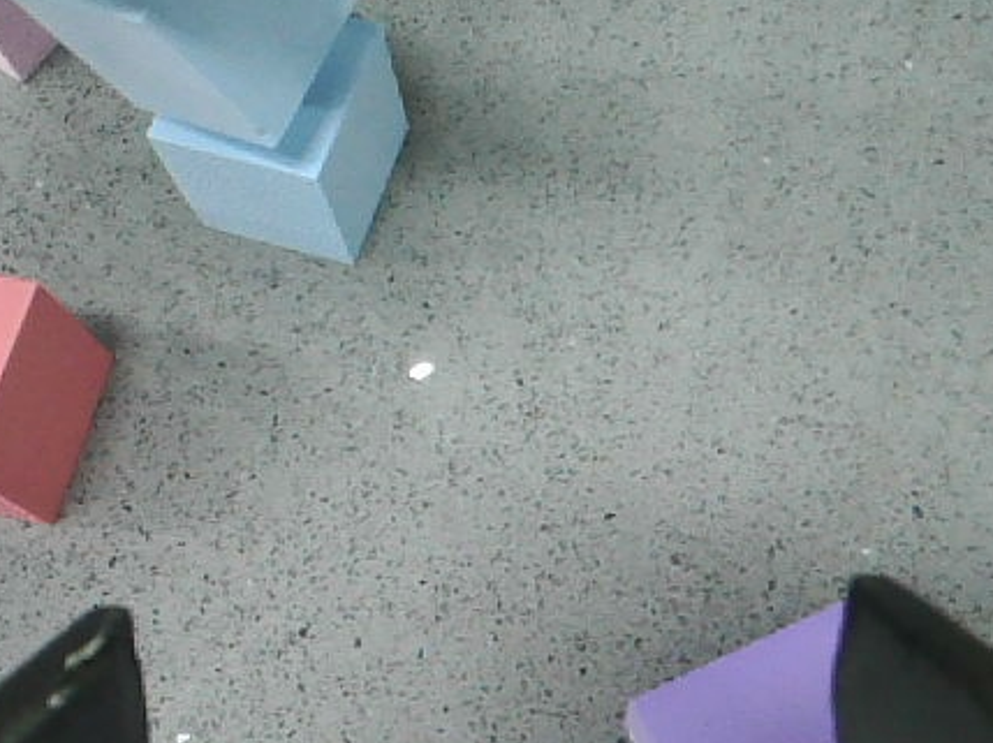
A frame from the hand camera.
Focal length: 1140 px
What lateral offset separates the purple cube near x=734, y=739 from the gripper's fingertips? I need it in inches.
=> The left/right gap between the gripper fingers and the purple cube near x=734, y=739 measures 2.3 inches right.
How far in front of the tool tip does the purple cube near x=734, y=739 sit along the gripper's axis, ignoring sideways offset? I need it in inches.
=> The gripper's remaining advance to be level with the purple cube near x=734, y=739 is 5.2 inches.
How much up-down offset separates the purple cube near x=734, y=739 from the TCP's approach line in the tool frame? I need it in inches.
=> In the end effector frame, the vertical misalignment between the approach axis and the purple cube near x=734, y=739 is 4.4 inches down.
